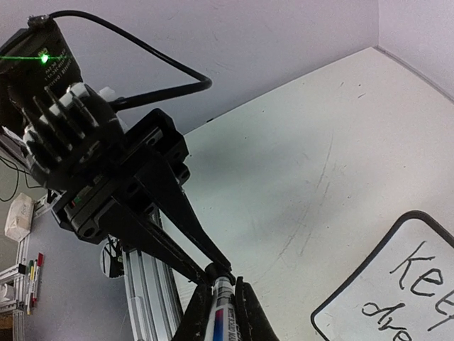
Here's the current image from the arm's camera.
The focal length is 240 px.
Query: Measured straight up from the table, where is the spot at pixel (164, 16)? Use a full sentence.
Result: The spot at pixel (164, 16) is 274 millimeters above the table.
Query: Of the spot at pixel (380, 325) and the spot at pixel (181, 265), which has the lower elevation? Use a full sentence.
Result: Of the spot at pixel (380, 325) and the spot at pixel (181, 265), the spot at pixel (380, 325) is lower.
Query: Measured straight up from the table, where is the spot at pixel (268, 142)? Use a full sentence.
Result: Measured up from the table, the spot at pixel (268, 142) is at 0 millimeters.
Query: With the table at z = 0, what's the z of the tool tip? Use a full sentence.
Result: The fingertips are 277 millimeters off the table.
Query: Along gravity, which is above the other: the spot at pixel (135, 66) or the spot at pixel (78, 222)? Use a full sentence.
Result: Of the spot at pixel (135, 66) and the spot at pixel (78, 222), the spot at pixel (78, 222) is higher.
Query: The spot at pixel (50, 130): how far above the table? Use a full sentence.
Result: Measured up from the table, the spot at pixel (50, 130) is at 354 millimeters.
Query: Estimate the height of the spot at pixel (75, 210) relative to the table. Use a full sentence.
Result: Measured up from the table, the spot at pixel (75, 210) is at 296 millimeters.
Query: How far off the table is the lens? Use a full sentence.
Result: The camera is 377 millimeters above the table.
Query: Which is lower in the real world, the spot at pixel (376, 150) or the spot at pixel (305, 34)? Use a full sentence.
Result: The one that's lower is the spot at pixel (376, 150).
